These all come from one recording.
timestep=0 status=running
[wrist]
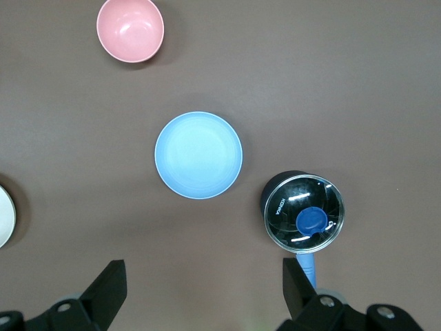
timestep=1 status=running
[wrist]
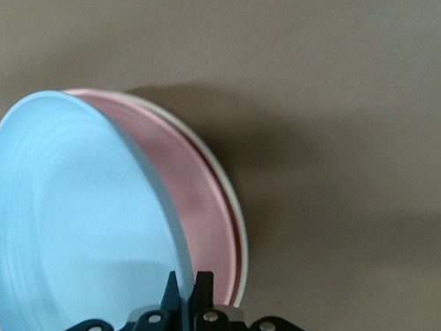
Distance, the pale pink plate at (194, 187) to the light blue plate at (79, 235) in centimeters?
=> 7.9 centimeters or so.
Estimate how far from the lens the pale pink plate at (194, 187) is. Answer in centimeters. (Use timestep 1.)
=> Maybe 21.0 centimeters.
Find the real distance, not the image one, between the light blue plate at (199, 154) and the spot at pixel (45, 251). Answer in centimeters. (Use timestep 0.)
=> It comes to 45.2 centimeters.
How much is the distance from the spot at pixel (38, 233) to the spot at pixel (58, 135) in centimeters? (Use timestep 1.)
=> roughly 7.6 centimeters
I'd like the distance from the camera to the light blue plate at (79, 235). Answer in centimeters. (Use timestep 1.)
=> 21.5 centimeters or so.
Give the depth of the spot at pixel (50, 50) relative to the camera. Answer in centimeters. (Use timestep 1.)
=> 26.0 centimeters.
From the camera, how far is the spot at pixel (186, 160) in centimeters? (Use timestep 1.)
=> It's 21.3 centimeters away.
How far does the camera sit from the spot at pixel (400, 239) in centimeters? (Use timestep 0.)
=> Roughly 66.7 centimeters.
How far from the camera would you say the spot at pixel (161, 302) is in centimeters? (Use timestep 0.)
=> It's about 68.0 centimeters away.
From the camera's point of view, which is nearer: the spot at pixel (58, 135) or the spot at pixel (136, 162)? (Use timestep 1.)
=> The nearer one is the spot at pixel (136, 162).
